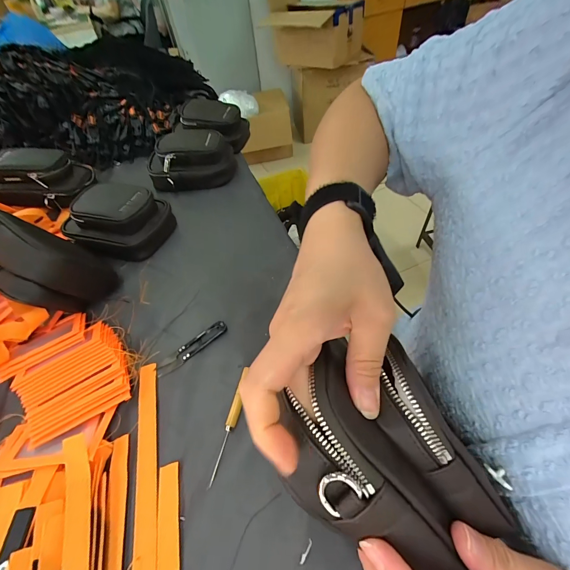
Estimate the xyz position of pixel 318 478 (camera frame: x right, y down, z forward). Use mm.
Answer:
(18, 103, 158)

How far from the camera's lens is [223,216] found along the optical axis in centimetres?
56.8

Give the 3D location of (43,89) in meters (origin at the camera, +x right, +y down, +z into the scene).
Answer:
(-0.513, -0.415, 0.628)

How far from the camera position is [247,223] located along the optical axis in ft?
1.804

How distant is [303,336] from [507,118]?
20.5 cm

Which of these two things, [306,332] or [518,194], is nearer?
[306,332]

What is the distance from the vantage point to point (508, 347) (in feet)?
0.631

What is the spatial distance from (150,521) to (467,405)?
291 mm

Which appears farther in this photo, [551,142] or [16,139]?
[16,139]

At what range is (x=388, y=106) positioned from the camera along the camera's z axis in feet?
0.897

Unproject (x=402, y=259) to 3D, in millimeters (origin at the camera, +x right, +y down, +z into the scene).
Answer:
(562, -121, 1419)

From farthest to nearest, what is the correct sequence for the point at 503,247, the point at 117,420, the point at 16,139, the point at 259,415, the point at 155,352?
the point at 16,139, the point at 155,352, the point at 117,420, the point at 503,247, the point at 259,415

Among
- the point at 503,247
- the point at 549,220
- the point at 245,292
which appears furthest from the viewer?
the point at 245,292

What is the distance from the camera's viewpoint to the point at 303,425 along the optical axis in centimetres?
16.5

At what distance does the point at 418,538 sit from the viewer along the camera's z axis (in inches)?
6.18

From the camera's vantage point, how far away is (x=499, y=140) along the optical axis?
0.205 meters

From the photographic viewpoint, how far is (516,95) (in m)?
0.195

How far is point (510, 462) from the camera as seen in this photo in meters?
0.185

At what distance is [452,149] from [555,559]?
278mm

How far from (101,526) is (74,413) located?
0.116 metres

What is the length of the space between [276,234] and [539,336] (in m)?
0.384

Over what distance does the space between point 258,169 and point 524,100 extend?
1.917m
